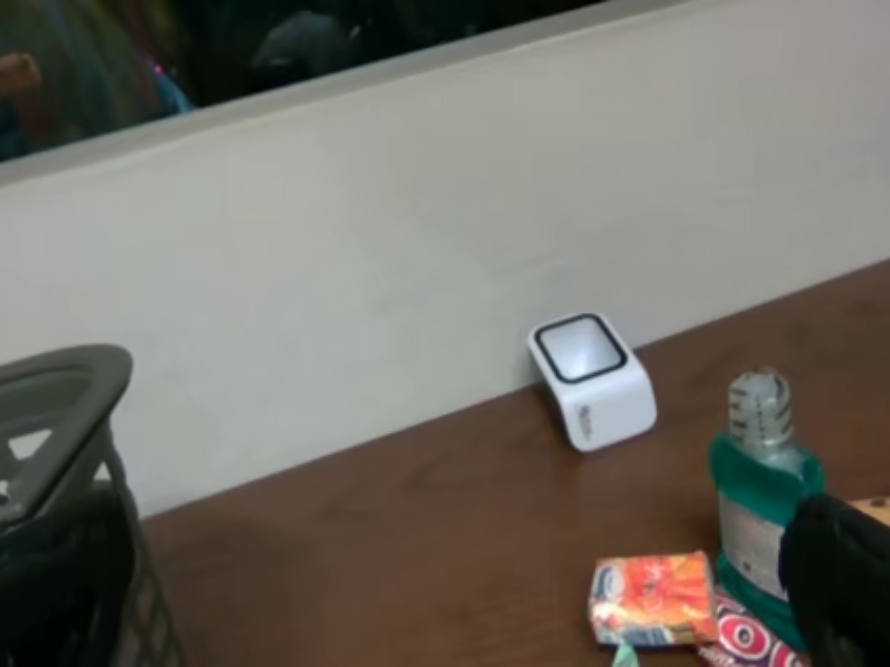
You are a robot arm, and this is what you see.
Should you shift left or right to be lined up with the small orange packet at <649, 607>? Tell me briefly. Right.
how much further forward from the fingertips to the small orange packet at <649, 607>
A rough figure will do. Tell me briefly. That'd be 21 cm.
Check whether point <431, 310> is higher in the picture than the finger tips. Yes.
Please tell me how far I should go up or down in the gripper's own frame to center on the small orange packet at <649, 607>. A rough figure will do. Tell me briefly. Should be 28 cm down.
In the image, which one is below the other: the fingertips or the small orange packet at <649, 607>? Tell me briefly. The small orange packet at <649, 607> appears below the fingertips in the image.
